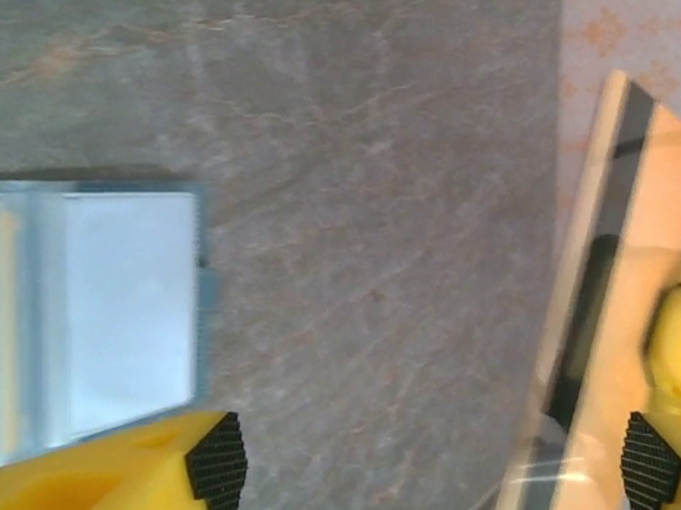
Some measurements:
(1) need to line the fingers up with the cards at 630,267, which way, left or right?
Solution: right
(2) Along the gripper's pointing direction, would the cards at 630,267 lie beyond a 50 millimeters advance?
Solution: no
